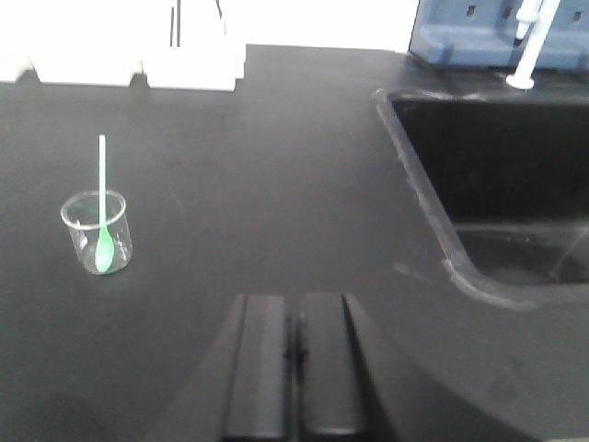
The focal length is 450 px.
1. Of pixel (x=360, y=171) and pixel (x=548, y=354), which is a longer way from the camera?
Pixel (x=360, y=171)
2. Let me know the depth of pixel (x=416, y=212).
50.7 centimeters
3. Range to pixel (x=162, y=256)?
42.2 centimeters
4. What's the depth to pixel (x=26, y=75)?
68.7 centimeters
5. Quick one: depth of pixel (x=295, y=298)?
39.5 centimeters
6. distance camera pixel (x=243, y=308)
10.9 centimeters
